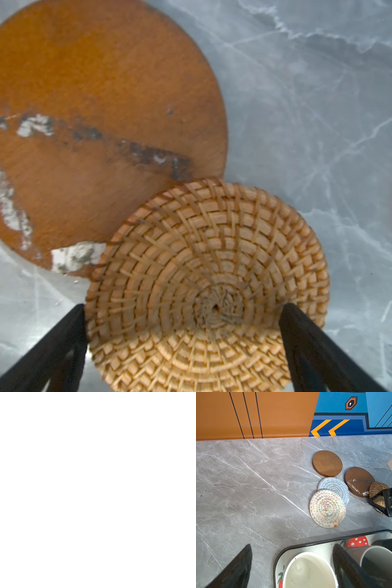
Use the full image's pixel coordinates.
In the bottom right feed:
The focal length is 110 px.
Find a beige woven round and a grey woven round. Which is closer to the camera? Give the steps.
Beige woven round: pixel (326, 508), depth: about 32.1 cm
Grey woven round: pixel (331, 484), depth: about 36.6 cm
Comparison: 32.1 < 36.6
Closer: beige woven round
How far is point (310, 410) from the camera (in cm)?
40.3
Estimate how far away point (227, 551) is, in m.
0.260
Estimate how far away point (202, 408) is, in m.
0.339
